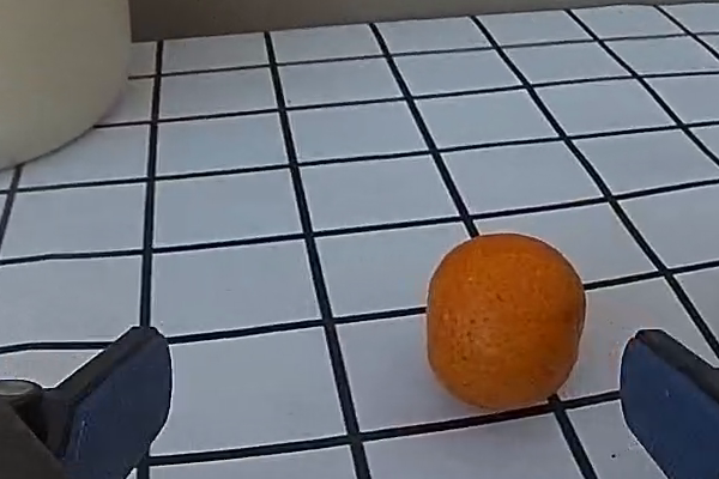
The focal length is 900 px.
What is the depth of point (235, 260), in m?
0.248
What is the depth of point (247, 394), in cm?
20.2
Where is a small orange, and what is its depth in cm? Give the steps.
Location: (503, 320)
Endpoints: (505, 232), (505, 411)
Span in pixels = 411 - 232 = 179 px
True span: about 3.9 cm
Distance from the camera = focal length * true span / span in pixels = 900 * 3.9 / 179 = 19.6 cm
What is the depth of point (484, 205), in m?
0.275
